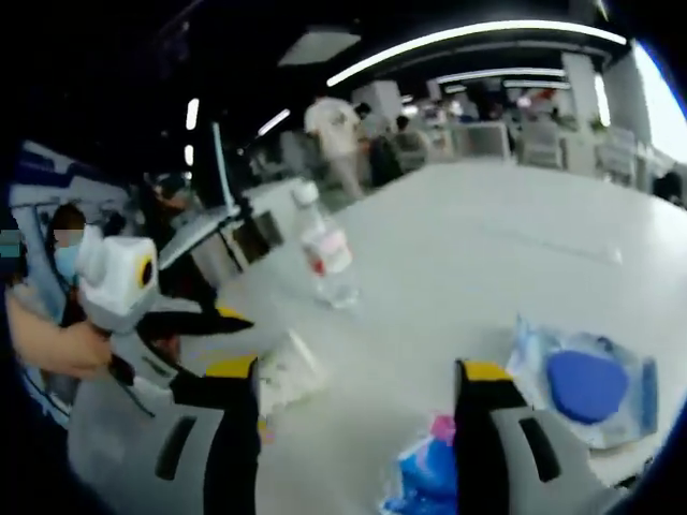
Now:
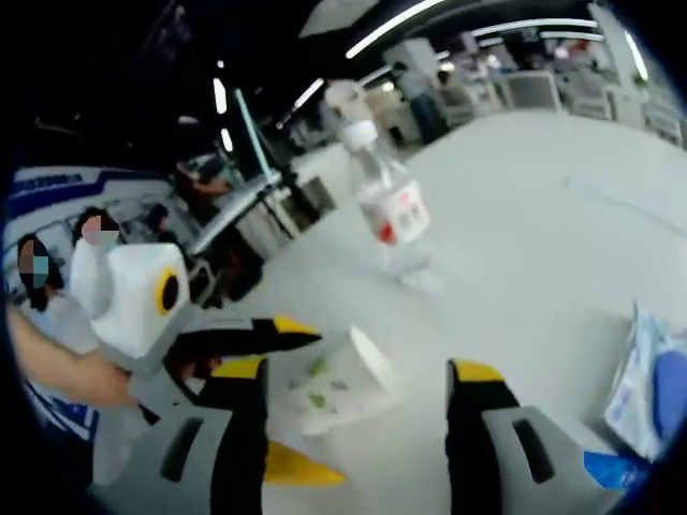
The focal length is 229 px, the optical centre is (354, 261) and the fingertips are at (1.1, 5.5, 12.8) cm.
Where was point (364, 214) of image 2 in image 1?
[303, 250]
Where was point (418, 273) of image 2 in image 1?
[343, 297]
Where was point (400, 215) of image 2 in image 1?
[329, 253]
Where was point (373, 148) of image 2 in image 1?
[314, 204]
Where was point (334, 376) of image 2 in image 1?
[279, 368]
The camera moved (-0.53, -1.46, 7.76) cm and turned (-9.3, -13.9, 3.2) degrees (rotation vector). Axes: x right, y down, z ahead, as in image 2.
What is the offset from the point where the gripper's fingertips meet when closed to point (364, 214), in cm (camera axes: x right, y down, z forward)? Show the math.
Same point in image 1: (303, 250)
Lens distortion: small
With the camera's turn undone = (303, 250) rotated by (9.3, 13.9, -3.2) degrees = (357, 214)
Shift in x = 357 - 364 = -7 px, too small to triangulate
Depth by eye ~ 20.9 cm
Right of the camera = (x - centre x) * depth / focal length = (364 - 354) * 20.9 / 229 = 0.9 cm
Down from the camera = (y - centre y) * depth / focal length = (214 - 261) * 20.9 / 229 = -4.3 cm
Offset = (right, down, depth) - fingertips = (0.9, -4.3, 20.9) - (1.1, 5.5, 12.8) = (-0.2, -9.8, 8.1) cm
Between the fingers? no
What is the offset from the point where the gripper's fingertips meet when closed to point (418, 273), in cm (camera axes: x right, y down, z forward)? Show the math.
Same point in image 1: (343, 297)
Lens distortion: too large to triangulate
Depth by eye ~ 24.2 cm
Right of the camera = (x - centre x) * depth / focal length = (418 - 354) * 24.2 / 229 = 6.8 cm
Down from the camera = (y - centre y) * depth / focal length = (273 - 261) * 24.2 / 229 = 1.3 cm
Offset = (right, down, depth) - fingertips = (6.8, 1.3, 24.2) - (1.1, 5.5, 12.8) = (5.7, -4.2, 11.4) cm
Between the fingers? no
